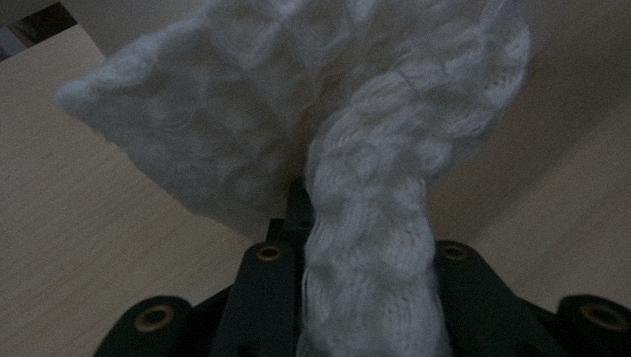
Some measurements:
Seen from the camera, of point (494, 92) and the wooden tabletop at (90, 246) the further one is the wooden tabletop at (90, 246).
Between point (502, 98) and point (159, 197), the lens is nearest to point (502, 98).
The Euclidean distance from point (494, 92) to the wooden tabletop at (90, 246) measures 9 inches.
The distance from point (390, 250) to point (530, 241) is 5 inches.
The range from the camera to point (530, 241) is 7 inches.
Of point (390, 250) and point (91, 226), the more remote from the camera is point (91, 226).
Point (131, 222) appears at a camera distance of 8 inches.
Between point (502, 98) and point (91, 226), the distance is 10 inches.
